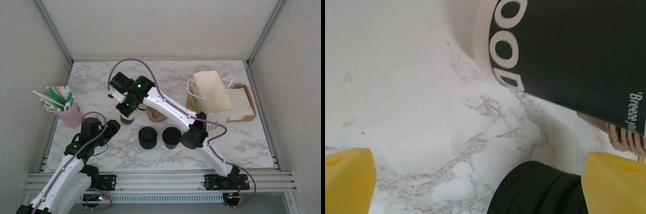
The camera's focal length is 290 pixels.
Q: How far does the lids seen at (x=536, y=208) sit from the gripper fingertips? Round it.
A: About 12 cm.
